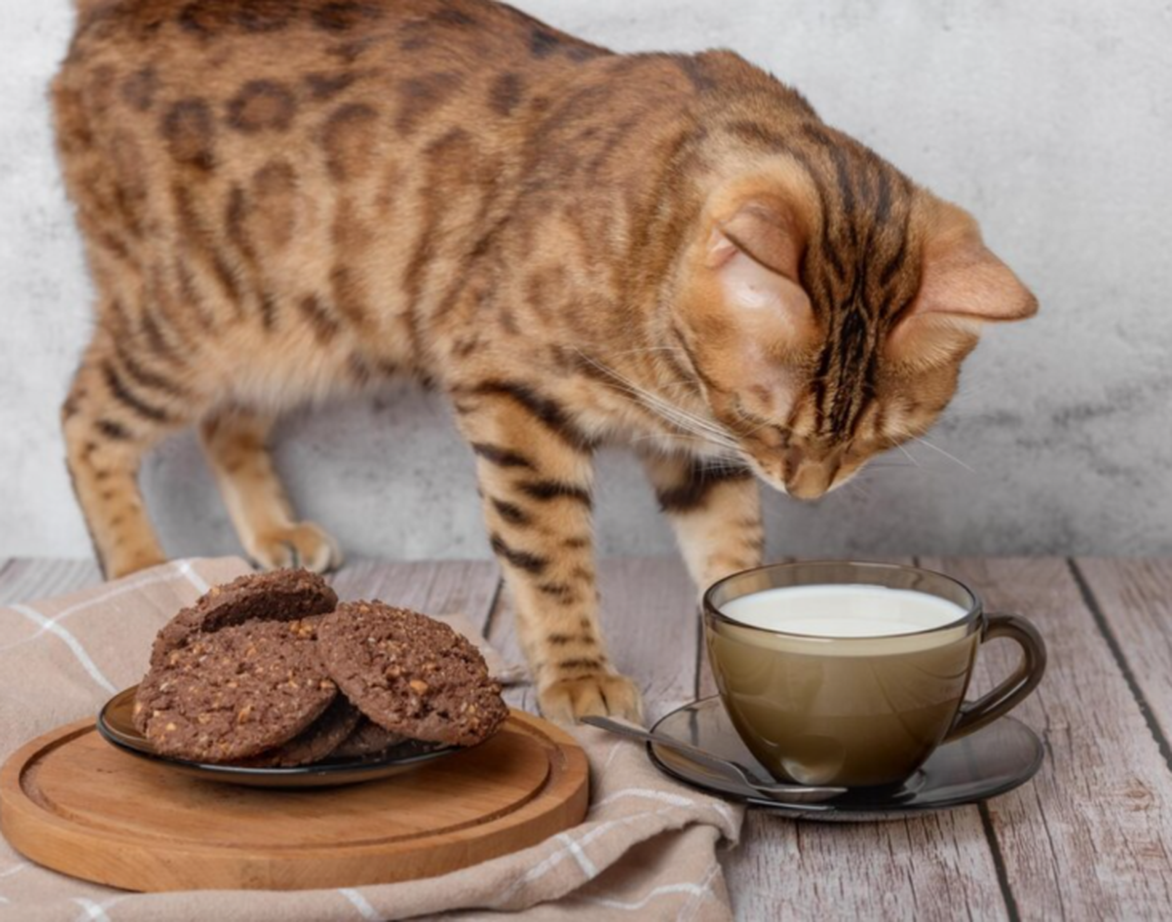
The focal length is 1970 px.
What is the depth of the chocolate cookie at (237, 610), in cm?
67.2
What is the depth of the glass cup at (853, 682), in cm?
65.6
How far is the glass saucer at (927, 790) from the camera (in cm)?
69.0
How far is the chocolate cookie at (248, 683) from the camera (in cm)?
63.0
